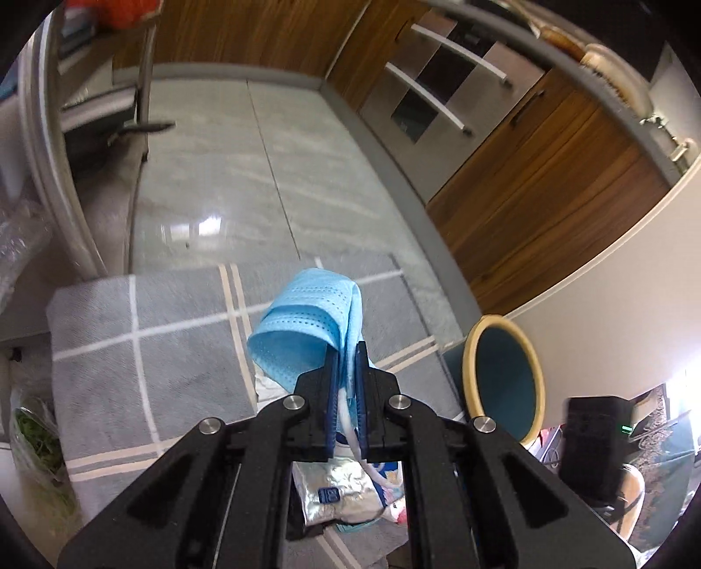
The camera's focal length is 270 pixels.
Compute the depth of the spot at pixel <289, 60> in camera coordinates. The z-distance from the camera to the spot at pixel <289, 60> is 40.2 in.
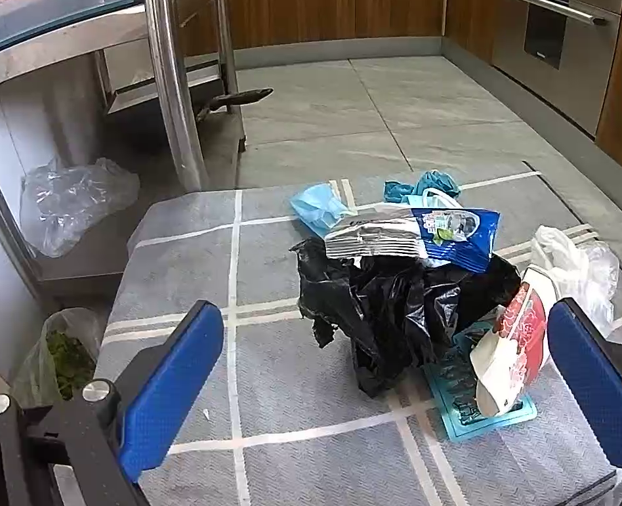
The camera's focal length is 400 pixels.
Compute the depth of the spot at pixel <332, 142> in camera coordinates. The z-distance from the camera to the spot at pixel <332, 142> is 41.3 in.
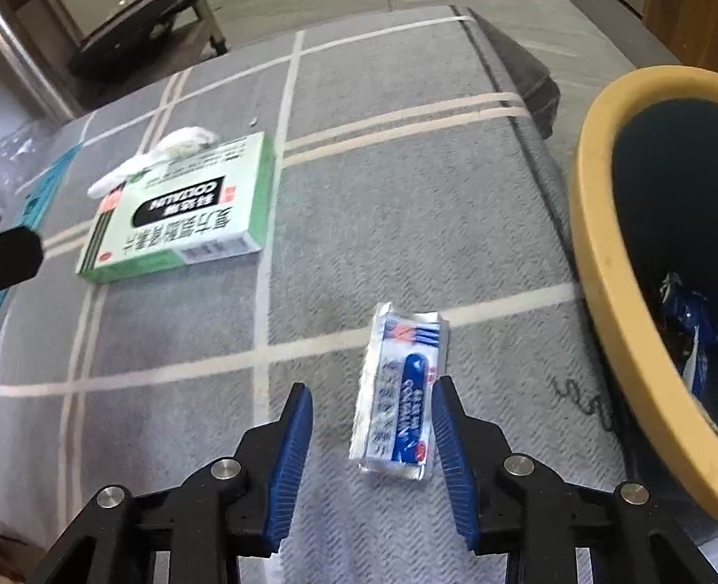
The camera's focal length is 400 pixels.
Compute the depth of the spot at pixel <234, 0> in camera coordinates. The z-distance from the camera to the spot at pixel <234, 0> is 40.7 in.
